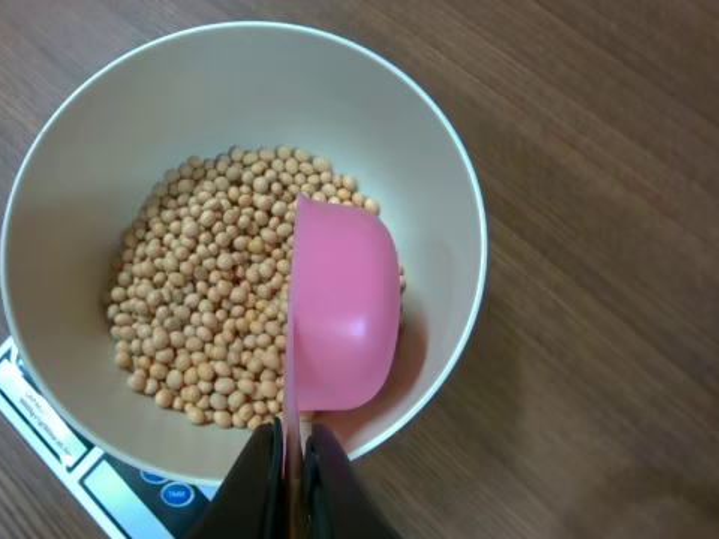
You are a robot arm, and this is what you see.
> how far should the hand go to the side and up or down to be in front of the scale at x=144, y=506
(A) right: 0.071 m, then up: 0.124 m
(B) left: 0.071 m, then up: 0.124 m
(C) right: 0.071 m, then down: 0.124 m
(D) left: 0.071 m, then down: 0.124 m
D
> sideways + vertical offset from gripper axis to the bowl at x=255, y=84
(A) left: 0.018 m, then down: 0.057 m
(B) left: 0.018 m, then up: 0.057 m
B
> If I'm looking through this camera, how far away is the bowl at x=255, y=84?
(A) 0.326 m
(B) 0.209 m
B
